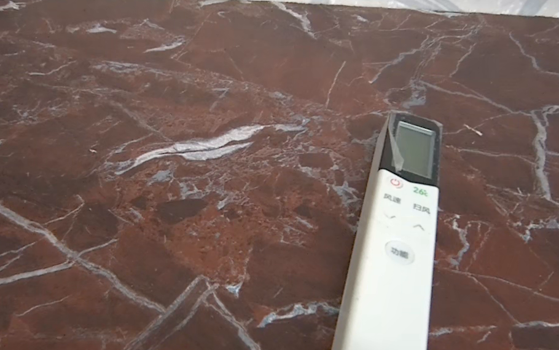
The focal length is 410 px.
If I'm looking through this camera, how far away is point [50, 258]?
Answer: 18.2 cm
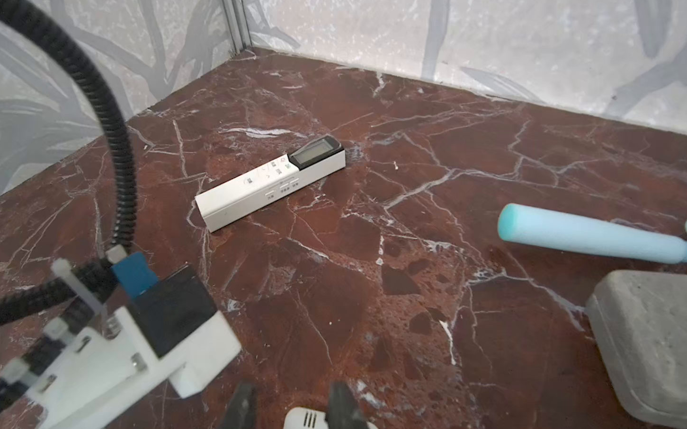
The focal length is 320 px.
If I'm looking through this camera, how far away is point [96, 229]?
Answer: 30.0 cm
